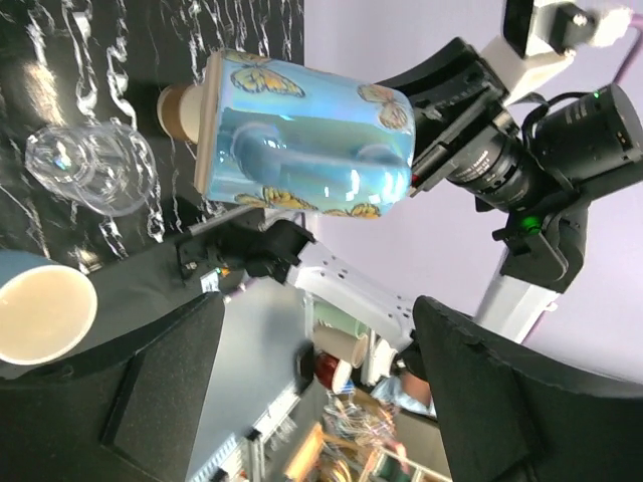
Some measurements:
how far do I still have to push forward to be even with the blue mug @ x=47, y=298 Answer: 8.6 cm
Should you shift left or right to be lined up with the butterfly mug @ x=295, y=136? Answer: Left
remaining end effector advance to the butterfly mug @ x=295, y=136? Answer: 7.7 cm
Relative to the gripper, how far over to the left or right is the blue mug @ x=47, y=298? Answer: Left: 22.0 cm
